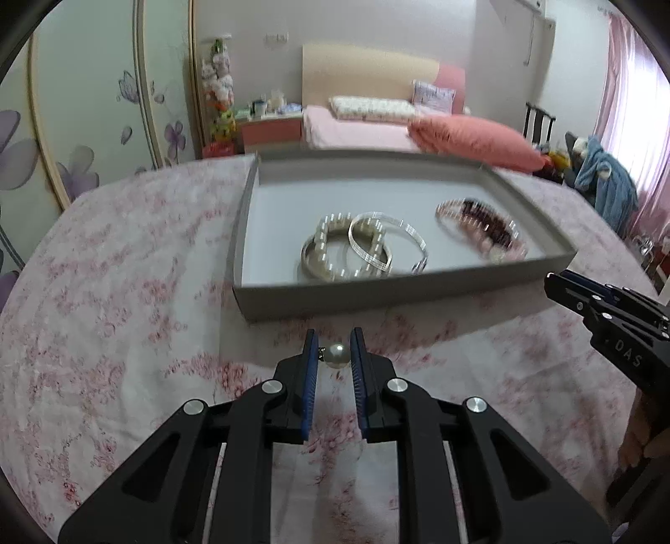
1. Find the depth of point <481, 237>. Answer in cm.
Point <481, 237> sits about 22.2cm away.
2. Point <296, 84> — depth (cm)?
It's about 169.2cm away.
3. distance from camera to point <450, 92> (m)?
It's about 1.743m away.
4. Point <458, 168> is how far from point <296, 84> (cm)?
Roughly 200.8cm in a straight line.
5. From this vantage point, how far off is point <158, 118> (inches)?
That's 41.6in.
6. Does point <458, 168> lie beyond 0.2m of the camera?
Yes.
